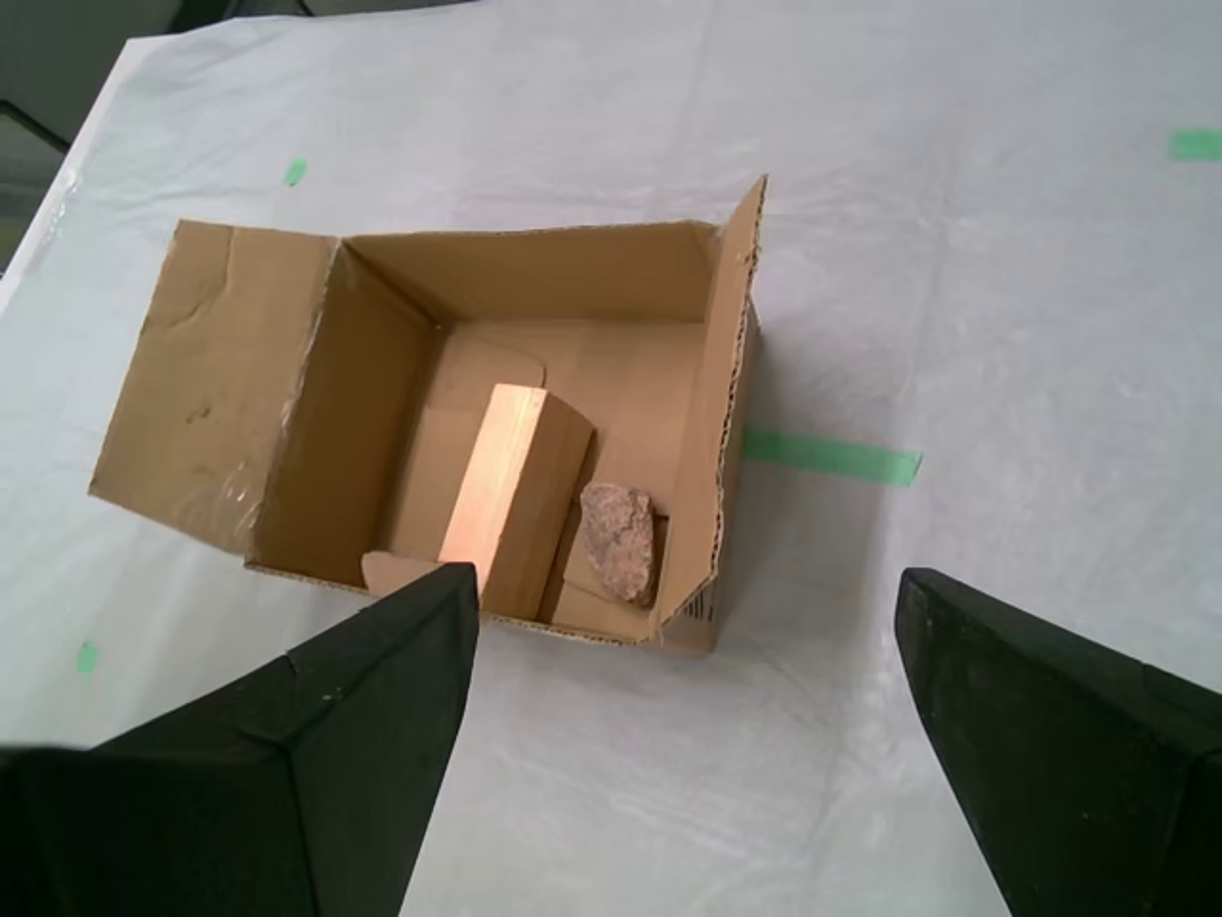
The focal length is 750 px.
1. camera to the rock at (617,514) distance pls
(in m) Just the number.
0.40
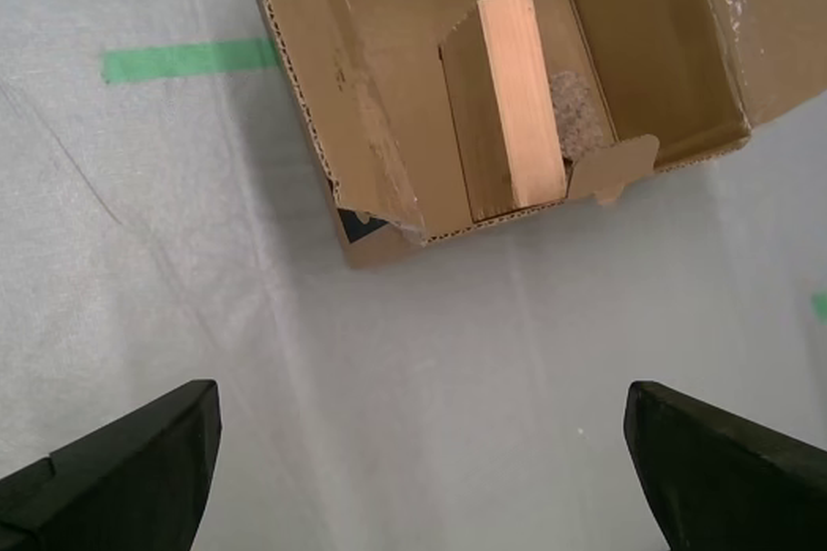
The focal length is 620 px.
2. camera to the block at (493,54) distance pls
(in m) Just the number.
0.35
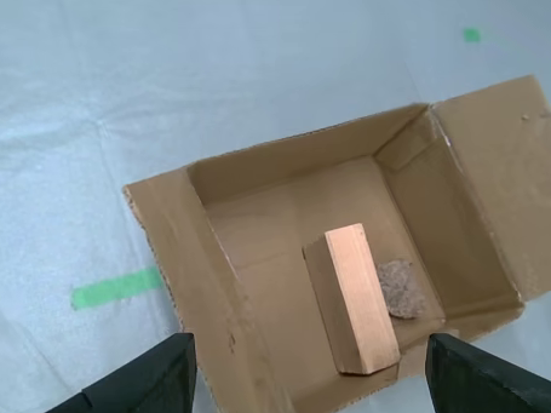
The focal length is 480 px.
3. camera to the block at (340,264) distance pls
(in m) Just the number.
0.40
